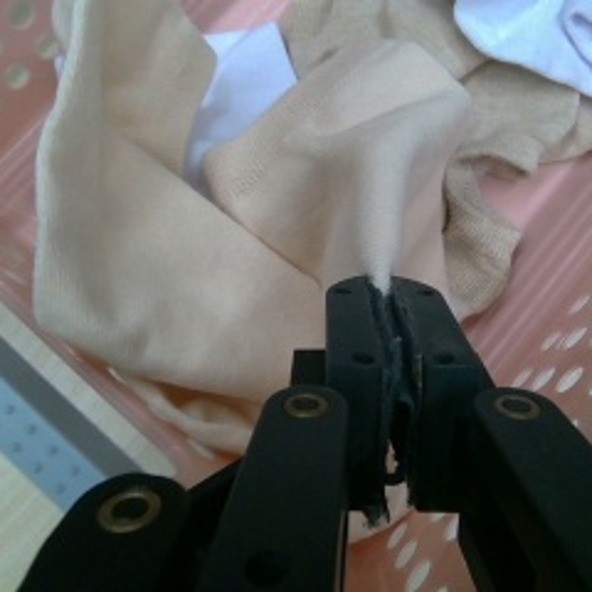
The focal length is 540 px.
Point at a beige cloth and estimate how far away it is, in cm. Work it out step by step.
Position in the image: (181, 277)
Endpoints: (41, 222), (441, 231)
Span in the image = sqrt((441 - 41)^2 + (231 - 222)^2) = 400 px
Real span ≈ 10.9 cm
Depth = focal length * real span / span in the image = 540 * 10.9 / 400 = 14.7 cm
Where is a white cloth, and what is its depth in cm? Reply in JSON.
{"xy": [585, 43], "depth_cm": 18.2}
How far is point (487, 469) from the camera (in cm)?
6.8
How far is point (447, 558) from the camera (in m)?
0.098
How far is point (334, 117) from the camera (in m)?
0.160
